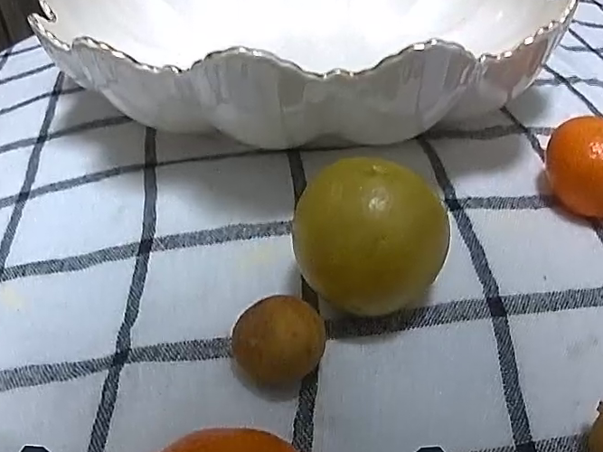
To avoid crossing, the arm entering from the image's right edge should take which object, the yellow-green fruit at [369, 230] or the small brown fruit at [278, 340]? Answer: the yellow-green fruit
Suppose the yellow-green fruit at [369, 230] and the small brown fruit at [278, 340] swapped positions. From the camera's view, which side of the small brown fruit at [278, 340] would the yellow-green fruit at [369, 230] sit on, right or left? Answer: left
